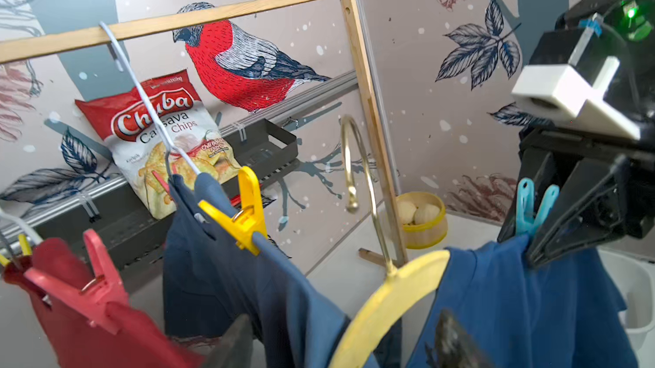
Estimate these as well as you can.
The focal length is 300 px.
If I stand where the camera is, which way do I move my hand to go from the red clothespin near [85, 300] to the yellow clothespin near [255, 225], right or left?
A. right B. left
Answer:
A.
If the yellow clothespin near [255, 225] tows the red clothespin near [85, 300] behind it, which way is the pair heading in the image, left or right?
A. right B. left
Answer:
A.
